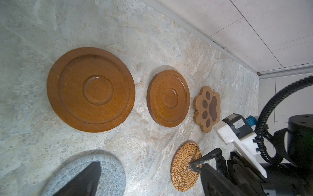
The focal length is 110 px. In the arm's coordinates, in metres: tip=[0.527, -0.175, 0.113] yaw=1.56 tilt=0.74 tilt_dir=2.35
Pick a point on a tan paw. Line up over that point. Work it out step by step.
Tan paw: pixel (207, 108)
Where the gripper would land: (116, 139)
Error right in the image ≈ 0.244 m
Error up in the image ≈ 0.044 m
Image right, in the arm's axes = (cos(yaw), sin(yaw)) = (cos(1.56), sin(1.56)) = (0.011, 1.000)
Image up, in the arm's axes = (-sin(yaw), cos(yaw)) = (-1.000, 0.011)
Move = error right × image right + error up × image up = 0.244 × (0.011, 1.000) + 0.044 × (-1.000, 0.011) = (-0.041, 0.244) m
New position = tip + move = (0.527, -0.175) + (-0.041, 0.244) = (0.486, 0.069) m
Distance to move = √((-0.041)² + 0.244²) = 0.247 m
Lined up already (within 0.02 m)? 0.247 ≥ 0.02, so no
